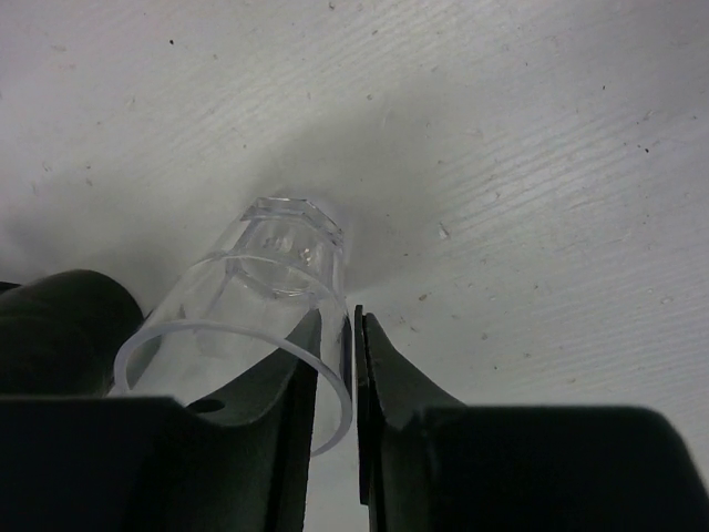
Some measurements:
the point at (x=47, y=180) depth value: 7 inches.
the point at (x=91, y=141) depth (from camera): 7 inches.
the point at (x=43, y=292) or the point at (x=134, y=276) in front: The point at (x=43, y=292).
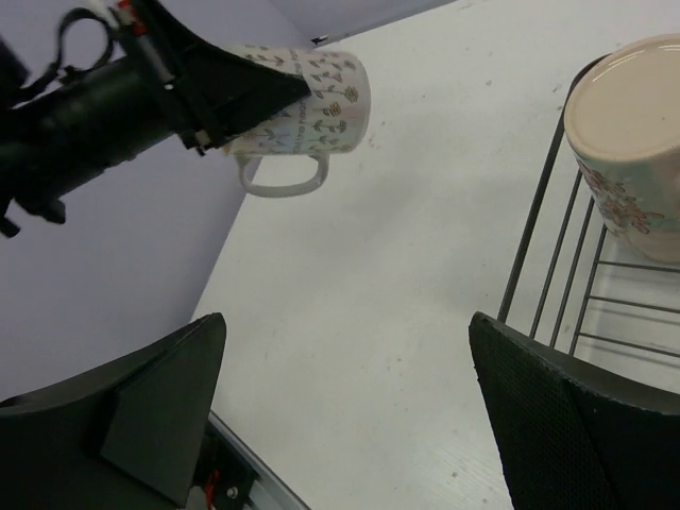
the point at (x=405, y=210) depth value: 20 inches.
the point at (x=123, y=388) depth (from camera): 3 inches.
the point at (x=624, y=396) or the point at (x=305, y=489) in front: The point at (x=624, y=396).
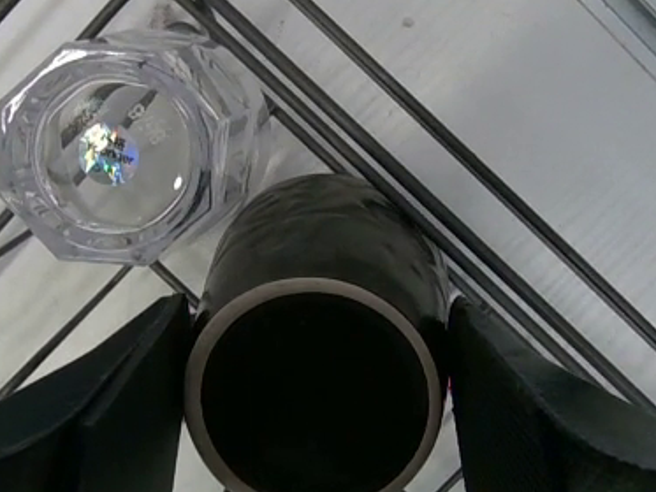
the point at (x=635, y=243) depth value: 9 inches.
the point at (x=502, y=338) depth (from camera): 5 inches.
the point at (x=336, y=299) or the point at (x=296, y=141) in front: The point at (x=336, y=299).
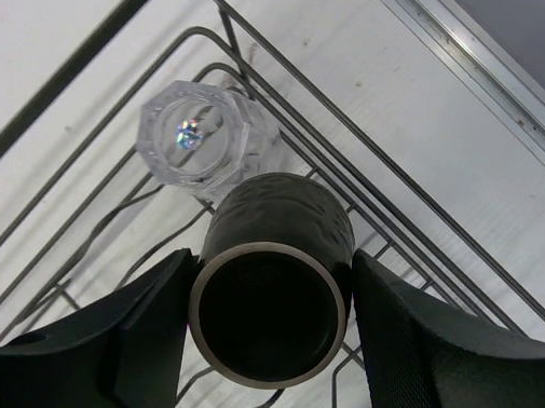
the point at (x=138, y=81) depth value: 11 inches.
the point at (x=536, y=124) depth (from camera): 10 inches.
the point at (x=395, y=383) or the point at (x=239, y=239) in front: The point at (x=395, y=383).
